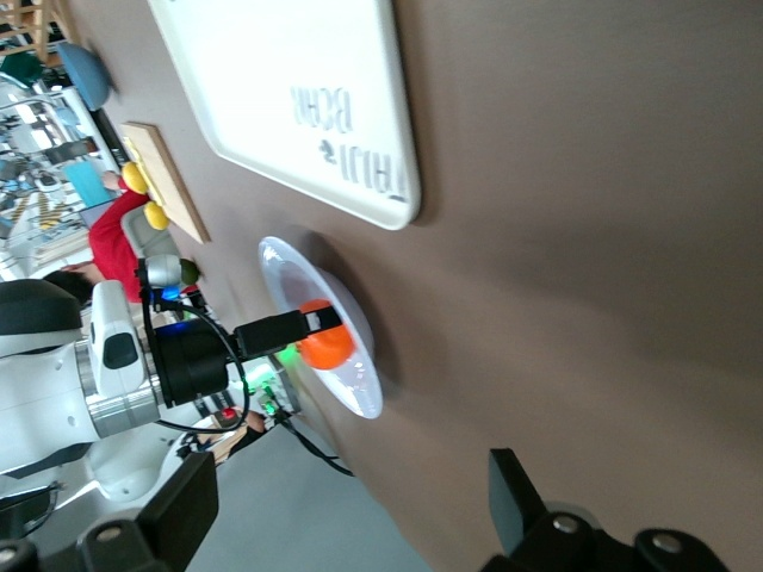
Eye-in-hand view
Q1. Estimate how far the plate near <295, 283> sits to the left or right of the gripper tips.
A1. Around 8.5 centimetres to the left.

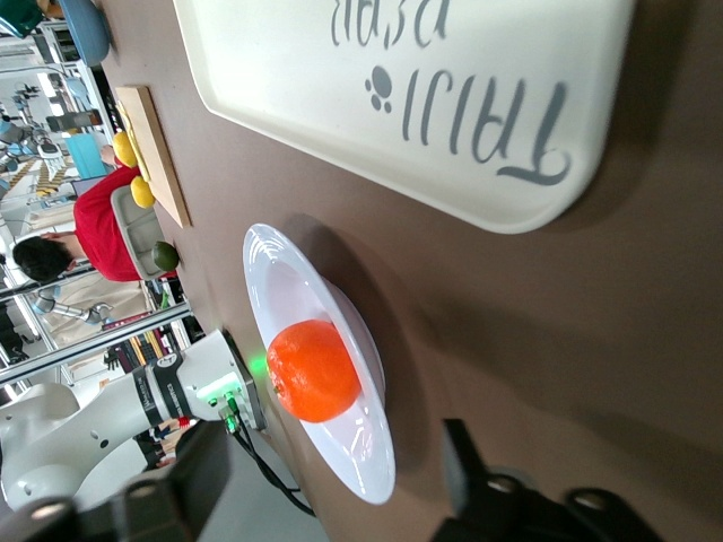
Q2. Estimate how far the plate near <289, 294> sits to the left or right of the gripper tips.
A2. Around 4.8 centimetres to the left.

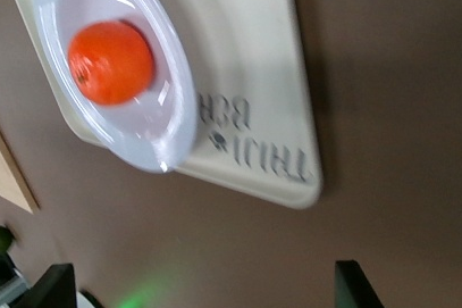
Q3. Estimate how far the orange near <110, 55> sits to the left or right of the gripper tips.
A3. Around 8.9 centimetres to the left.

